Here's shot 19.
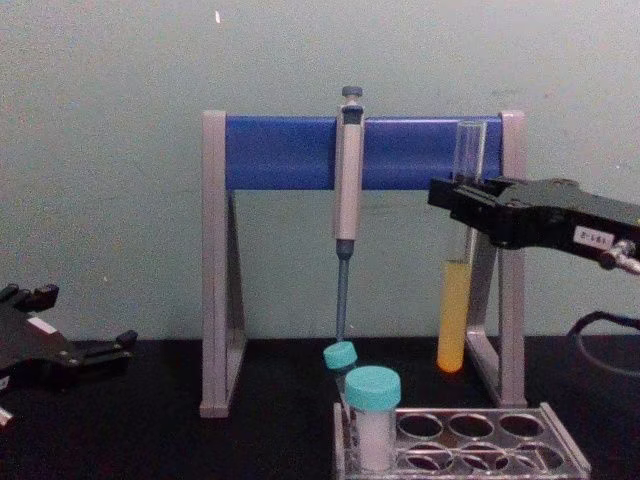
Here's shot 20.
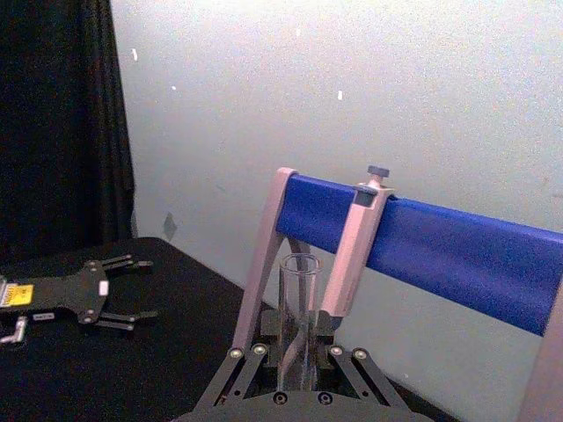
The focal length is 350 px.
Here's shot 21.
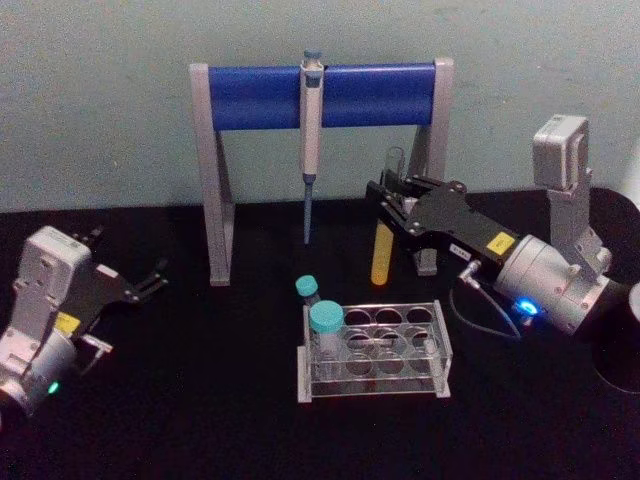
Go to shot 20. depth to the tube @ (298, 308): 5.4 inches
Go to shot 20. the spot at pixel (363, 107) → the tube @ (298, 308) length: 14.1 inches
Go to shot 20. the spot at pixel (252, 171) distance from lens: 24.0 inches
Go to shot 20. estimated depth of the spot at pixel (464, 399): 15.8 inches
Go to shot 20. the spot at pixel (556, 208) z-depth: 12.3 inches
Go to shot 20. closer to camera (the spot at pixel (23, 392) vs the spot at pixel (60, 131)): the spot at pixel (23, 392)
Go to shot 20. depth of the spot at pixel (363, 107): 17.2 inches
